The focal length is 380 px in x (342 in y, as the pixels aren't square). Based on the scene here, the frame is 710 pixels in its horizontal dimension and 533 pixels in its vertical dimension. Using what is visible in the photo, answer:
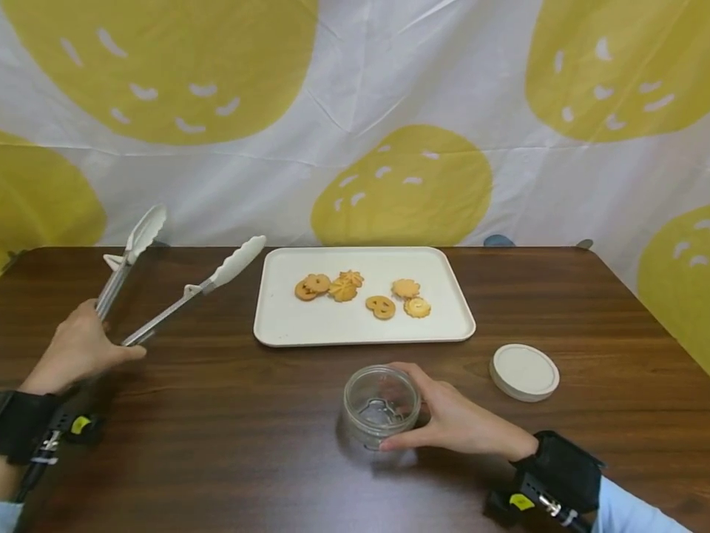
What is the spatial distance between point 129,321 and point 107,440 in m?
0.173

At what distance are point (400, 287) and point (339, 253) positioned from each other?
0.411 ft

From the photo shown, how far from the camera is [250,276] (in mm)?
586

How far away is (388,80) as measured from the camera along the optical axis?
0.463 metres

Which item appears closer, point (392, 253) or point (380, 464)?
point (380, 464)

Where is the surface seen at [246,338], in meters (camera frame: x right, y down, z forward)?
(-0.143, 0.105, 0.501)

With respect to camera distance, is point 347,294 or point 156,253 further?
point 156,253

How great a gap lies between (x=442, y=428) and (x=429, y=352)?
6.62 inches

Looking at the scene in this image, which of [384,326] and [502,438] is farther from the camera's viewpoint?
[384,326]

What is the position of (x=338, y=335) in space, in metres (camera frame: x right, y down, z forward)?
(-0.022, 0.102, 0.508)

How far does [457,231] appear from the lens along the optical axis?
682 millimetres

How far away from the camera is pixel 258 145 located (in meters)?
0.534

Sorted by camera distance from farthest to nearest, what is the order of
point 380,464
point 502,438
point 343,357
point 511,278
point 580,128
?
1. point 511,278
2. point 580,128
3. point 343,357
4. point 380,464
5. point 502,438

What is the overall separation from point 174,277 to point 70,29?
0.361m

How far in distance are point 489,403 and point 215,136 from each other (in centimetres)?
51.9

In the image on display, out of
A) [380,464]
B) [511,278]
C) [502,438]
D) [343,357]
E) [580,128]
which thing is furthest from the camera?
[511,278]

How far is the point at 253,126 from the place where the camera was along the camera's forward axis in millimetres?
519

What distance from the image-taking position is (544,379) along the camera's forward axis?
0.461 meters

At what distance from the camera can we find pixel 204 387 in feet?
1.474

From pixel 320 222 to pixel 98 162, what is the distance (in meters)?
0.324

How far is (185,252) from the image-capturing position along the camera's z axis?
661mm

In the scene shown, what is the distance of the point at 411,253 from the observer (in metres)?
0.653

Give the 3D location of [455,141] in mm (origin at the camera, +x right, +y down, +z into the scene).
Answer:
(146, -201, 553)
